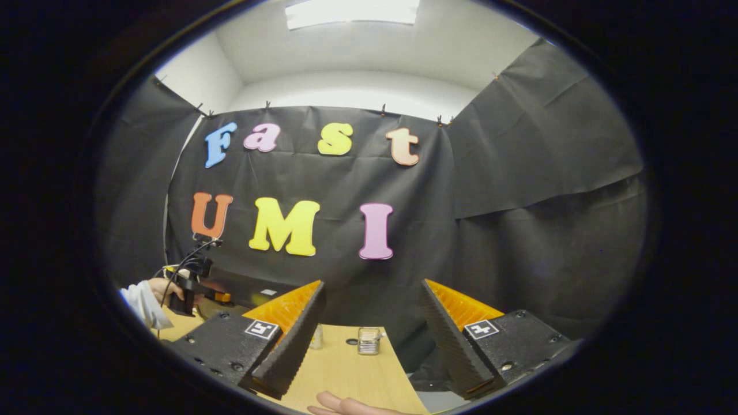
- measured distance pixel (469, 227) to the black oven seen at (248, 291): 48 inches
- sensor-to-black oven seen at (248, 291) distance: 29 inches
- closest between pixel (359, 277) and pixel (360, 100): pixel (359, 277)
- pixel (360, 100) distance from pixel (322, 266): 50 inches
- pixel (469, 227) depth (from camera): 32 inches
